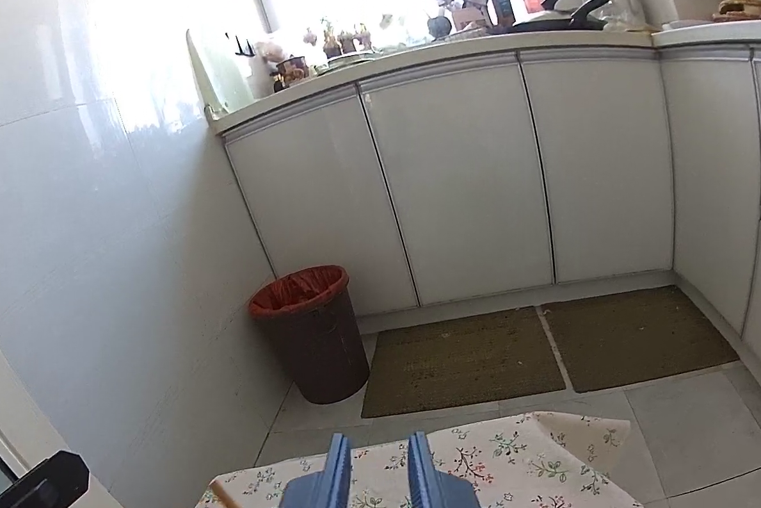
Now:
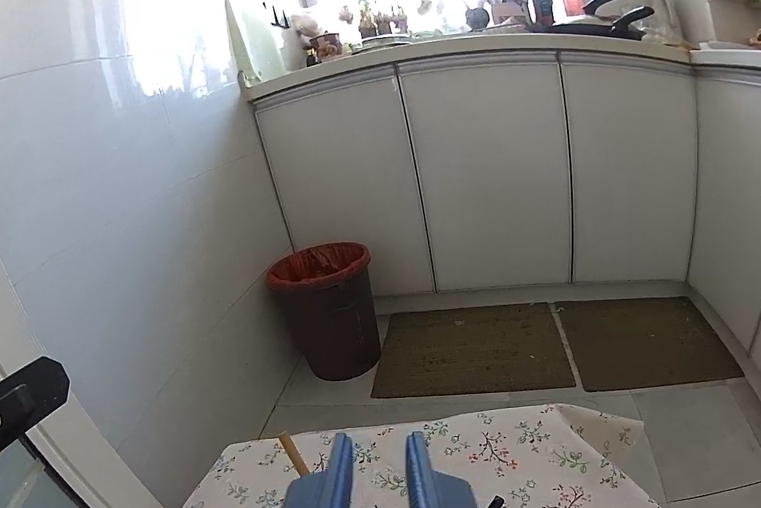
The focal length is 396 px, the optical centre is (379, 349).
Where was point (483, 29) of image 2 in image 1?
[445, 36]
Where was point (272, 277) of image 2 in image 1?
[255, 306]
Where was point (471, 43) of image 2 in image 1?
[434, 53]
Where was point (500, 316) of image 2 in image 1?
[487, 325]
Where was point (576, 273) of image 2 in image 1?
[559, 273]
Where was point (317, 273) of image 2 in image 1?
[299, 298]
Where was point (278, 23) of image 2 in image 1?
[243, 52]
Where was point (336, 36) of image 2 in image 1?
[301, 59]
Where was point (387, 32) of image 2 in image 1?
[351, 51]
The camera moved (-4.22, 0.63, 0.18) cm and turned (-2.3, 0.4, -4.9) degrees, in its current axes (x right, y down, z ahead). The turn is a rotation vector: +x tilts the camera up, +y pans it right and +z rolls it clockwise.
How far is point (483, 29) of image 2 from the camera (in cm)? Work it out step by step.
In image 1: (445, 36)
Lens distortion: too large to triangulate
Estimated depth ≈ 104.8 cm
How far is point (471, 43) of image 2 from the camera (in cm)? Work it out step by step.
In image 1: (434, 53)
Lens distortion: too large to triangulate
Estimated depth ≈ 69.6 cm
